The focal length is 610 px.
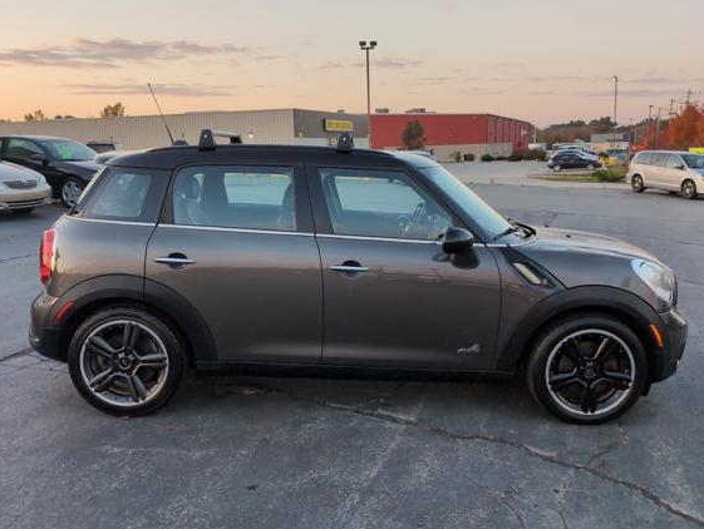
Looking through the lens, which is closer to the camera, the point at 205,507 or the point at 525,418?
the point at 205,507

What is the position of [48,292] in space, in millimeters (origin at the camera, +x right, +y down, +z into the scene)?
(-1909, 177, 3836)

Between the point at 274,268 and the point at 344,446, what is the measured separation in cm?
111

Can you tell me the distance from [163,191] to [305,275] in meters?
1.07

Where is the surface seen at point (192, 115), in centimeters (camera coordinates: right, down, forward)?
(-1581, -1476, 6049)

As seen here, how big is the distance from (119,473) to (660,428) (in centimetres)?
315

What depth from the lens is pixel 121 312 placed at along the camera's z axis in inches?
148

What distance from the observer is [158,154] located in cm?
392

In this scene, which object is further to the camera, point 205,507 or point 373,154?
point 373,154

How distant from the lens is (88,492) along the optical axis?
3.05m

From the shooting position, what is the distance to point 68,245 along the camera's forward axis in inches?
149

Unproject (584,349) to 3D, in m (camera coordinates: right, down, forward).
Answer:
(1.40, 0.51, 3.66)

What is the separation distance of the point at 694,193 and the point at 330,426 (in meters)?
21.3

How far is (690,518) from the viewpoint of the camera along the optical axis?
2806mm

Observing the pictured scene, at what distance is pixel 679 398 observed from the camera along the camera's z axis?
163 inches

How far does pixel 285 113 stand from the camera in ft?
198

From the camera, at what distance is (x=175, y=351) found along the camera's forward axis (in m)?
3.77

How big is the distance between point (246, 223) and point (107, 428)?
1.51 metres

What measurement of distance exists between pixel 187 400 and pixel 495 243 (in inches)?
89.6

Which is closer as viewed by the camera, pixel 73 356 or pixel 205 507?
pixel 205 507

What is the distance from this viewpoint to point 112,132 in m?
67.0
